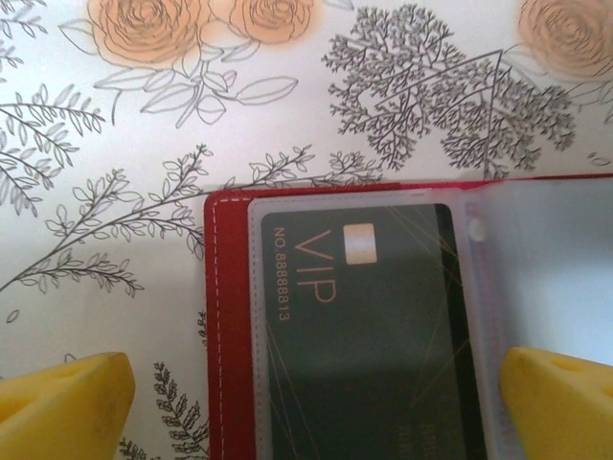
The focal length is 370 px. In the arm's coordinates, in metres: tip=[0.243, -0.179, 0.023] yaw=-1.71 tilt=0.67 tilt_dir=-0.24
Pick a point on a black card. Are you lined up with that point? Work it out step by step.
Black card: pixel (371, 371)
Spot straight below the gripper: (316, 366)
Gap right in the picture ≈ 0.014 m
Gap up in the picture ≈ -0.002 m
Picture right, in the arm's axes = (cos(yaw), sin(yaw)) = (cos(-1.71), sin(-1.71)) = (-0.139, -0.990)
Picture up, in the arm's axes = (-sin(yaw), cos(yaw)) = (0.990, -0.139)
Move = gap right × picture right + gap up × picture up = 0.014 × (-0.139, -0.990) + (-0.002) × (0.990, -0.139) = (-0.004, -0.014) m
New position = tip + move = (0.243, -0.179) + (-0.004, -0.014) = (0.239, -0.193) m
Distance to move = √((-0.004)² + (-0.014)²) = 0.015 m
Lined up (within 0.02 m)? 0.015 < 0.02, so yes
